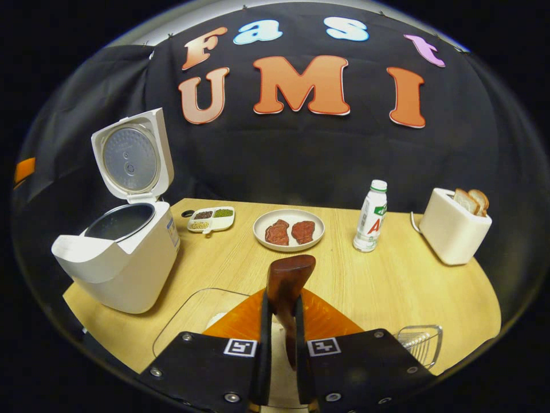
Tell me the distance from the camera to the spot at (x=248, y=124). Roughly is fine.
650 mm.
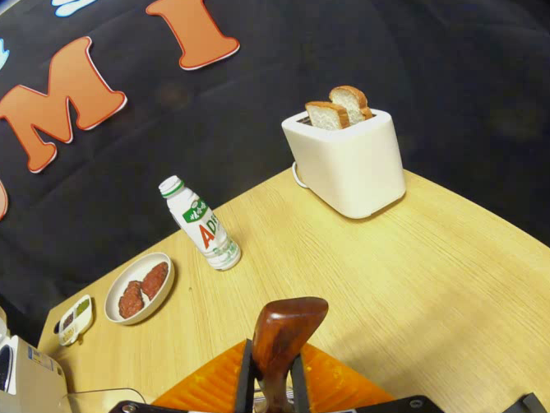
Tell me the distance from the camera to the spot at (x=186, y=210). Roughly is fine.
365 mm.
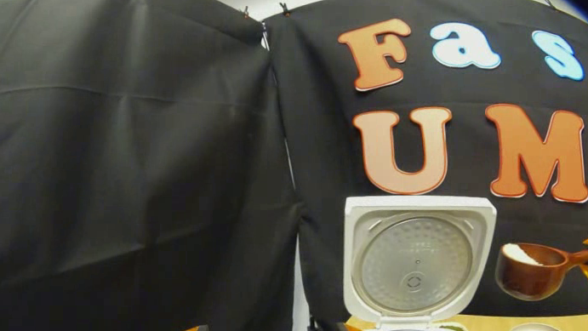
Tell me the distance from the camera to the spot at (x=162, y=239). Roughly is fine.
580 mm.
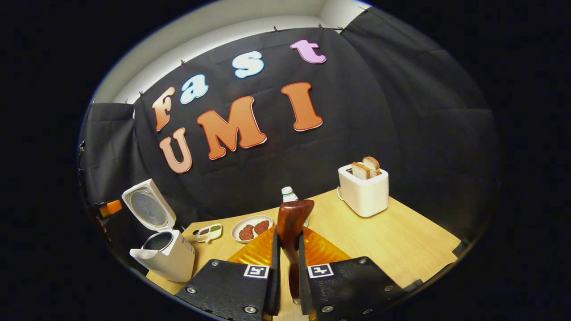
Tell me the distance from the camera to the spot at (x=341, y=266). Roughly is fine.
59 mm.
